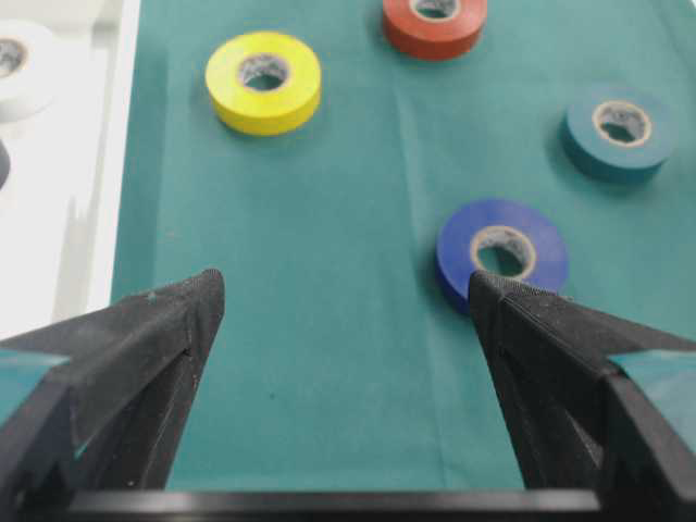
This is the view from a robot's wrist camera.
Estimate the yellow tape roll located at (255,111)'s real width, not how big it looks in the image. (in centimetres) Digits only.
7.3
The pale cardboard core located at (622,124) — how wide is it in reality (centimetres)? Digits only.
3.6
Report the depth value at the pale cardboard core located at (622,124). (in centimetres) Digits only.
46.0
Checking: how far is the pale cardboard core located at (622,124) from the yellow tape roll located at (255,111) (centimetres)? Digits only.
24.3
